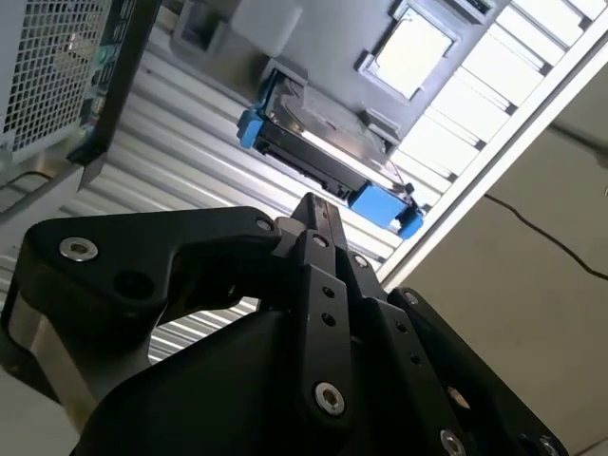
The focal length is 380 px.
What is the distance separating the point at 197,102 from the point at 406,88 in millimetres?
185

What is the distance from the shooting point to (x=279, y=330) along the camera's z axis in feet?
0.273

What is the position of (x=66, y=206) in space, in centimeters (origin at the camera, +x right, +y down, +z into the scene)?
(-25.2, -2.2, 39.7)

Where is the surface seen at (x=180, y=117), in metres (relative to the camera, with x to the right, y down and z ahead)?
(-0.114, -0.102, 0.348)

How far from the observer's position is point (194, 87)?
33.4 centimetres

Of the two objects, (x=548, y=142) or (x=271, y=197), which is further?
(x=548, y=142)

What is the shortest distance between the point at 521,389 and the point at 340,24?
2020mm

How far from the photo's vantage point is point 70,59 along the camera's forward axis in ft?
0.780

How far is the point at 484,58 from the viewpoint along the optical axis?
31.9cm

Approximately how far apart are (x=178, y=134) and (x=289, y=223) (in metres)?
0.268

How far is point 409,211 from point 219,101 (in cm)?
21.1

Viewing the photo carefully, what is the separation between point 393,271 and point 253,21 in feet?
1.094

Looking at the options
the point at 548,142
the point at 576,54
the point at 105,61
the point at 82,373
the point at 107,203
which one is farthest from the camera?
the point at 548,142

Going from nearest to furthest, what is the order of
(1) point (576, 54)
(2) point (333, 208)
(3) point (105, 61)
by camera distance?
1. (2) point (333, 208)
2. (3) point (105, 61)
3. (1) point (576, 54)

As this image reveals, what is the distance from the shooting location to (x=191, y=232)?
3.53 inches

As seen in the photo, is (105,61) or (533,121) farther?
(533,121)

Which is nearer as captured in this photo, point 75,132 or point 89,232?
point 89,232

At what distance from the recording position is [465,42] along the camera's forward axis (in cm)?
30.4

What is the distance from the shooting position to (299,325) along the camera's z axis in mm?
77

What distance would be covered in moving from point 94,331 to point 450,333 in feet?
0.292

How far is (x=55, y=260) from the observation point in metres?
0.066

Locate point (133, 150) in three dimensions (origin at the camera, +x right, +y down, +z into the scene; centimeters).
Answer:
(-16.6, -7.5, 36.5)

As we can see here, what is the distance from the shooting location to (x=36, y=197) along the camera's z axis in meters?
0.261
